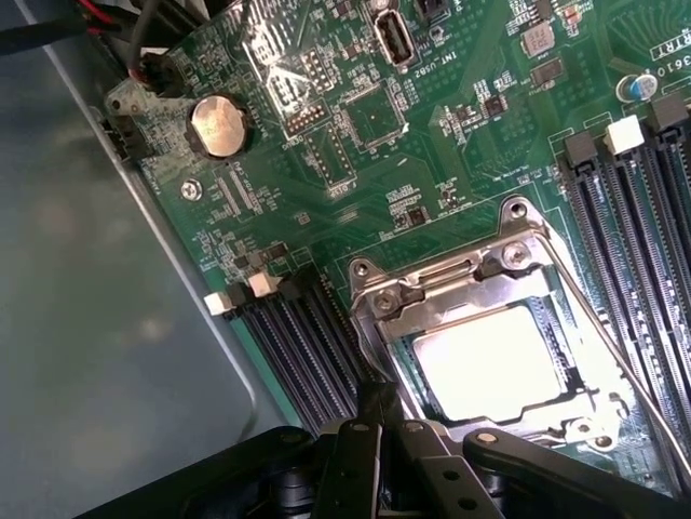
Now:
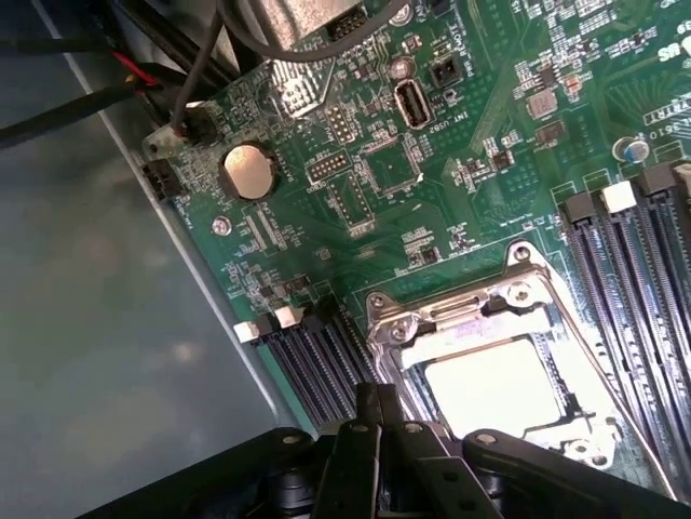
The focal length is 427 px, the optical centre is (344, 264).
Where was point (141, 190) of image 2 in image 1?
[102, 150]
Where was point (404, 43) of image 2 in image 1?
out of view
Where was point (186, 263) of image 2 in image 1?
[153, 230]
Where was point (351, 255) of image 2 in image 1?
[332, 219]
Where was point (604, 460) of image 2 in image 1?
[608, 440]
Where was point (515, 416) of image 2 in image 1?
[512, 393]
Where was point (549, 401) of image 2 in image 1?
[548, 376]
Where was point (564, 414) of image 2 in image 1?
[564, 390]
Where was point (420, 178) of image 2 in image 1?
[405, 129]
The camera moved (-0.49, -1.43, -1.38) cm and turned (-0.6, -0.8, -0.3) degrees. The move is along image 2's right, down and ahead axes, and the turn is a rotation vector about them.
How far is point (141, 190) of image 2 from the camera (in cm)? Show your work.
Match in image 1: (102, 150)
Lens distortion: small
Corrected for the turn = (102, 150) rotated by (0.6, 0.8, 0.3) degrees = (110, 145)
Disparity in y = 145 - 190 = -45 px
Pixels from centre = 145 - 264 = -119 px
Depth = (focal length · move down - pixels from centre · move ahead) / disparity = (427 · (-1.43) - (-119) · (-1.38)) / (-45) = (-610.61 - 164.22) / (-45) = -774.83 / (-45) = 17.2 cm
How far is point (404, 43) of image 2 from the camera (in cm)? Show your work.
Match in image 1: out of view, so can't triangulate
Estimated depth ≈ 13.4 cm
